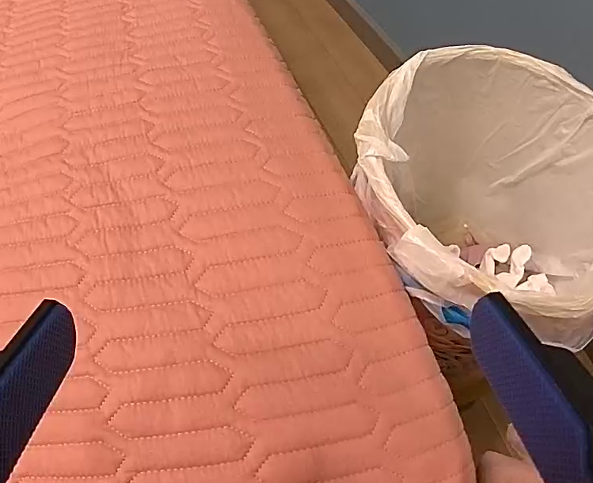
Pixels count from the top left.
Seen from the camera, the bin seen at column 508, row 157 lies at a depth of 456 mm.
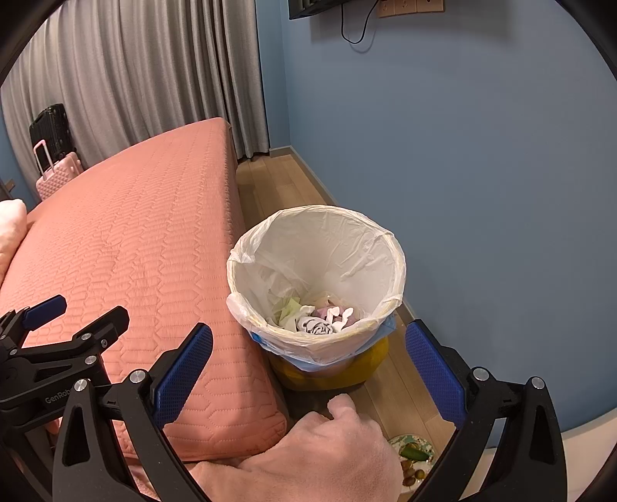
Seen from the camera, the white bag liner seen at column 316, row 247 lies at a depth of 458 mm.
